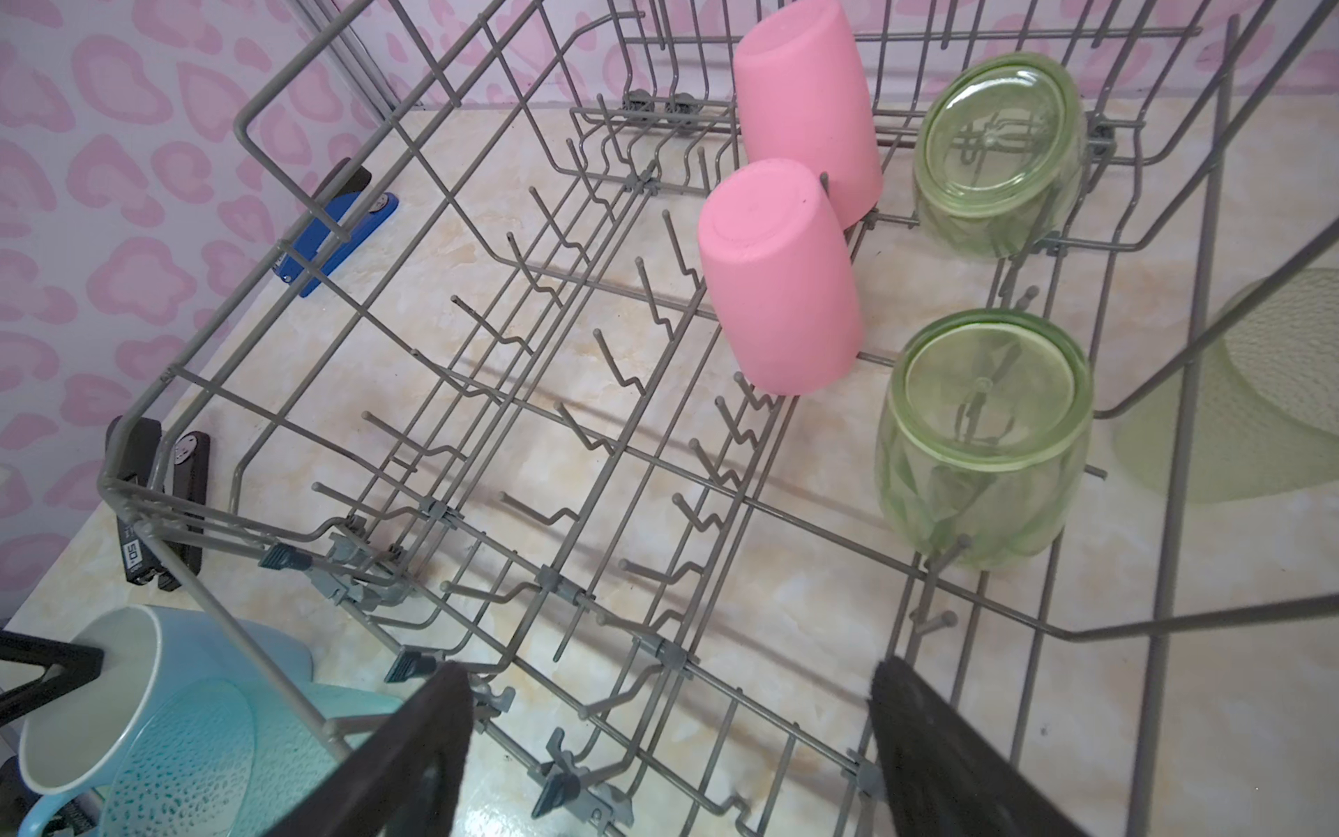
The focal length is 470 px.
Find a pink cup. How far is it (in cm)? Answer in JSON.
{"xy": [769, 231], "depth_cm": 20.6}
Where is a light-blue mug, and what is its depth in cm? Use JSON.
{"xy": [164, 646], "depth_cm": 23.5}
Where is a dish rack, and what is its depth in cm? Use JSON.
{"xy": [555, 251], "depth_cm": 44.7}
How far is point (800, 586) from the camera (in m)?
0.280
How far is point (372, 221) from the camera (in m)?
0.553
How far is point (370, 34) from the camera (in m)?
0.631
